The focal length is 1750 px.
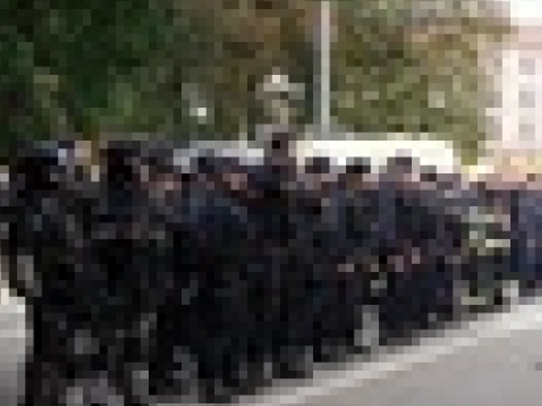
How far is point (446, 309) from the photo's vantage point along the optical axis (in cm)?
1800

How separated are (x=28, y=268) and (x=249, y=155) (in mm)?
4483

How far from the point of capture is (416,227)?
16377mm

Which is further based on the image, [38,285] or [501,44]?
[501,44]

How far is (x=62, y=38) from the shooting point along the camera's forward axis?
13531 millimetres

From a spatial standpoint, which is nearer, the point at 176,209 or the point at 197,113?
the point at 176,209

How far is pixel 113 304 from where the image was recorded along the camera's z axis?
34.4 ft

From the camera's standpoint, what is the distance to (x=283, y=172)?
41.6 feet

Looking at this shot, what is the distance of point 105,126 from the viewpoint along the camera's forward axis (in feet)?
54.7

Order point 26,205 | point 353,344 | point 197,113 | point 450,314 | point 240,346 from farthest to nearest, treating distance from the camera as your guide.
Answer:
point 197,113, point 450,314, point 353,344, point 240,346, point 26,205

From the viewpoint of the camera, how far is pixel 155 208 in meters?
11.0

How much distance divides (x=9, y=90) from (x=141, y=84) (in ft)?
4.81

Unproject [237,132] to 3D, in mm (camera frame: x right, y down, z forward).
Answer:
(-783, -1662, 41114)

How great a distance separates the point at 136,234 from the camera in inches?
419

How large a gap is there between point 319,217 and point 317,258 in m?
0.33

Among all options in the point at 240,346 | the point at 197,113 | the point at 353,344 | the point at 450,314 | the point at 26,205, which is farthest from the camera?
the point at 197,113

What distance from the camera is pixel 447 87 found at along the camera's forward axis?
44076 mm

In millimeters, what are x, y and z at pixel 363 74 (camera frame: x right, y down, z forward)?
(2264, -3147, 42766)

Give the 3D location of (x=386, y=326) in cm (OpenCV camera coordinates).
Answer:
(105, 113, 1601)

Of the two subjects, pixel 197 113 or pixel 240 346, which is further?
pixel 197 113

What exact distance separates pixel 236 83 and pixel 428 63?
5138mm

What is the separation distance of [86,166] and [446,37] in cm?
3294

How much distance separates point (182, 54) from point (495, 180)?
4.37 meters
